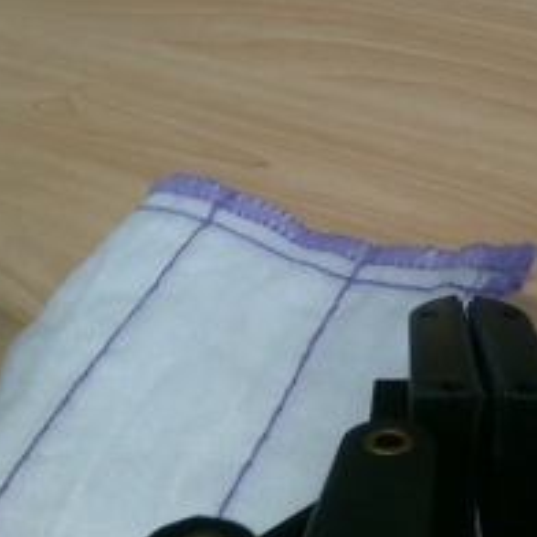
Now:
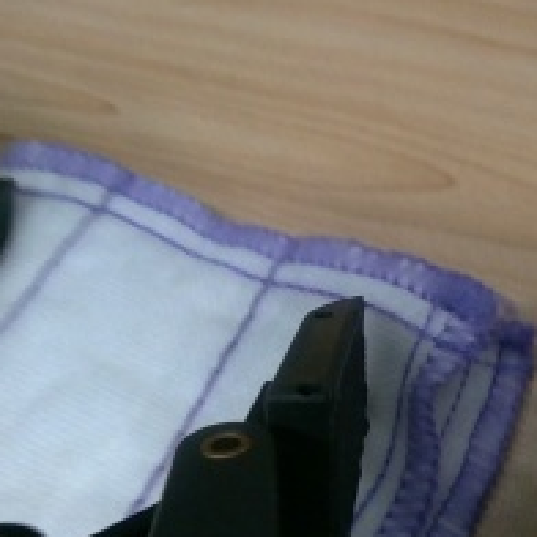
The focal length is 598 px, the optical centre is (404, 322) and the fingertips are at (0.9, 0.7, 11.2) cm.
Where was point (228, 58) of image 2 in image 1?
[364, 128]
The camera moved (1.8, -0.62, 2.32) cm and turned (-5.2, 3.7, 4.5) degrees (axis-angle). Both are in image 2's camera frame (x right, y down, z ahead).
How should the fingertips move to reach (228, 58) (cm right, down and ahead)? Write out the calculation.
Same point in image 1: (364, 128)
Lens distortion: small
Without the rotation = (364, 128) rotated by (5.2, -3.7, -4.5) degrees = (305, 70)
Disparity in x = 305 - 228 = 77 px
Pixels from centre = 305 - 404 = -99 px
Depth = (focal length * move right - pixels from centre * move ahead) / disparity = (598 * 1.8 - (-99) * 2.32) / 77 = (1076.4 - (-229.68)) / 77 = 1306.08 / 77 = 17.0 cm
Right of the camera = (x - centre x) * depth / focal length = (228 - 404) * 17.0 / 598 = -5.0 cm
Down from the camera = (y - centre y) * depth / focal length = (58 - 322) * 17.0 / 598 = -7.5 cm
From the fingertips = (right, down, depth) - fingertips = (-5.0, -7.5, 17.0) - (0.9, 0.7, 11.2) = (-5.9, -8.2, 5.8) cm
Would the fingertips close on that exact spot? no
